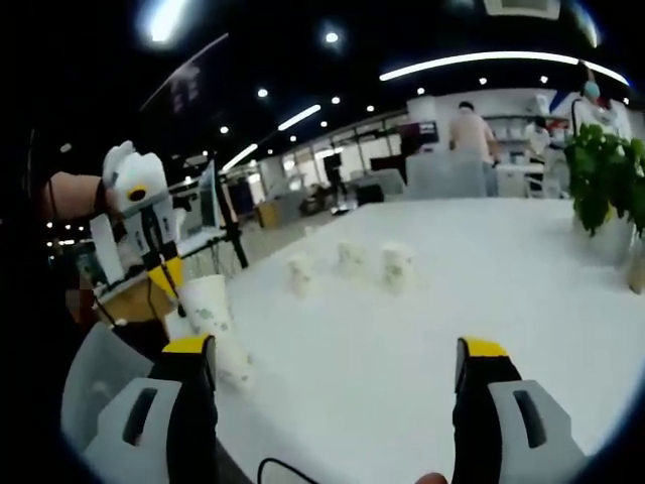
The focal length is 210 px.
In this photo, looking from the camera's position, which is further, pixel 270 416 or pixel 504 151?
pixel 504 151

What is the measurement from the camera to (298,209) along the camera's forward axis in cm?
558.7

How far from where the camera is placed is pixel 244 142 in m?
4.86

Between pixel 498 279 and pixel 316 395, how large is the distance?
35.4 cm

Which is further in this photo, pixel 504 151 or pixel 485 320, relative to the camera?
pixel 504 151

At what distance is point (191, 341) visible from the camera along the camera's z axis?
0.270 ft

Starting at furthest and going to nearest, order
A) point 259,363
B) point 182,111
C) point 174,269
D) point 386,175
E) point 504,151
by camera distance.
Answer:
point 504,151, point 386,175, point 182,111, point 259,363, point 174,269

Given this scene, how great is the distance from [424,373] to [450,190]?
102.6 centimetres

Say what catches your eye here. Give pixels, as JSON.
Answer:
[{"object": "potted green plant", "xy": [605, 179]}]

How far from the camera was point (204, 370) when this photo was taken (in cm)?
6.8

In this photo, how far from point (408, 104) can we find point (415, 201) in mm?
4648

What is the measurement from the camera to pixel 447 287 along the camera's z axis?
1.116 ft

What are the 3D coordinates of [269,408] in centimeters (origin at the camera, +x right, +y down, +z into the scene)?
(-7.7, 19.6, 19.3)

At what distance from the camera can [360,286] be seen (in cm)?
42.8

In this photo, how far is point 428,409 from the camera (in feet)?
0.50

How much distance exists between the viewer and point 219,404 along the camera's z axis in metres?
0.20

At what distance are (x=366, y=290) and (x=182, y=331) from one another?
43.9 cm

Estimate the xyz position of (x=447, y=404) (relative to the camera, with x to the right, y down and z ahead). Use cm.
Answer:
(11.6, 16.2, 14.9)
